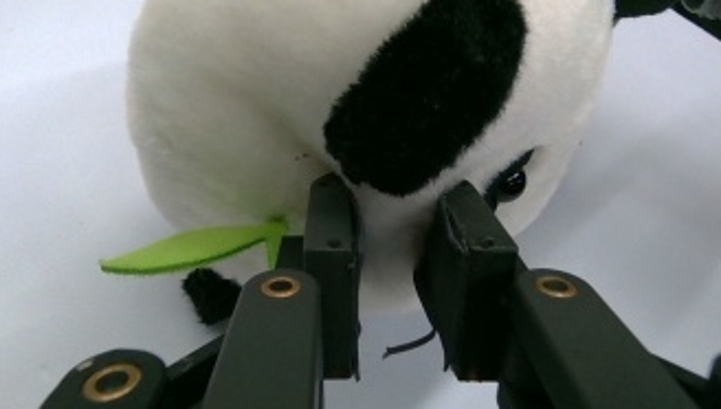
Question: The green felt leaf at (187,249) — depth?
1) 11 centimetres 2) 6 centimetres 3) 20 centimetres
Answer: 1) 11 centimetres

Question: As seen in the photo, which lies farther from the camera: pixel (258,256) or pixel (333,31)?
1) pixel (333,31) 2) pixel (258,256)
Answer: 2) pixel (258,256)

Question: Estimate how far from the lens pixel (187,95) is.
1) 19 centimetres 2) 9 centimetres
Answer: 2) 9 centimetres

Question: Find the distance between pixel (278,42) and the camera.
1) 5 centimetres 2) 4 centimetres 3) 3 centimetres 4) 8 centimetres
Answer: 4) 8 centimetres

